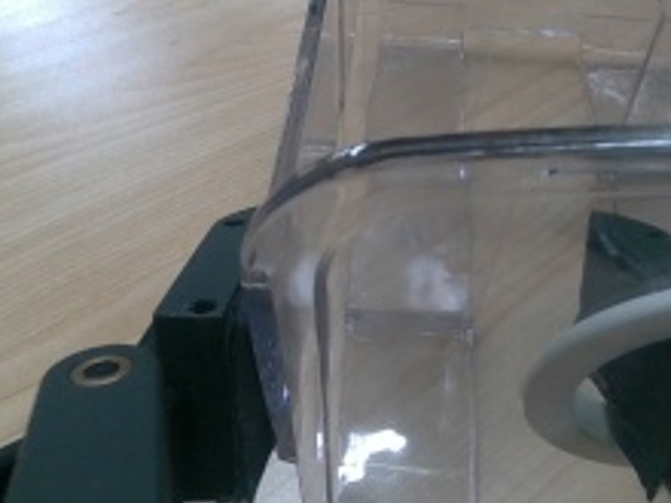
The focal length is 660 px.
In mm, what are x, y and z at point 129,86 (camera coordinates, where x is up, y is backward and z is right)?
(69, -289, -86)

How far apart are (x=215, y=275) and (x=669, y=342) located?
56mm

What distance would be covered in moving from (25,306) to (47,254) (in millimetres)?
21

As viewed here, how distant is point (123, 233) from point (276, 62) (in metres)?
0.111

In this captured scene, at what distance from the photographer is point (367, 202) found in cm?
7.7

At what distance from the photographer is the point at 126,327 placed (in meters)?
0.213

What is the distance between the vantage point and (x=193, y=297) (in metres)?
0.082

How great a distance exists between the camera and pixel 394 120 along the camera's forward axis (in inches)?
10.73

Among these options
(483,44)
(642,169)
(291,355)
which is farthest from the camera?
(483,44)

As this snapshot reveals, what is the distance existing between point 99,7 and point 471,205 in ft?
0.999

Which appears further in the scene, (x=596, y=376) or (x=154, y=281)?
(x=154, y=281)

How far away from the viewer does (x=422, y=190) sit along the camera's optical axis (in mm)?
74

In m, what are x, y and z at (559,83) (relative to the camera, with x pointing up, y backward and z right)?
(0.075, -0.289, 0.100)

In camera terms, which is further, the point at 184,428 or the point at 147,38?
the point at 147,38

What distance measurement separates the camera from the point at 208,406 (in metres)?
0.081

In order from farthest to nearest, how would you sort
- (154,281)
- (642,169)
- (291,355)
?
(154,281), (291,355), (642,169)

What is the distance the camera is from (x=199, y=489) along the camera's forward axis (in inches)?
3.36

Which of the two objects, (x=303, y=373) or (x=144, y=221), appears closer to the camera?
(x=303, y=373)

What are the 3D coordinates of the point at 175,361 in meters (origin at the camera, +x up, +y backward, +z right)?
(-0.013, -0.081, -0.019)

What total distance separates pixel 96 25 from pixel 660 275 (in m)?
0.306

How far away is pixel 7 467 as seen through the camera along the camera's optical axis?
75mm

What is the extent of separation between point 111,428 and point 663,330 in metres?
0.060

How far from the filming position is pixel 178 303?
0.081 meters
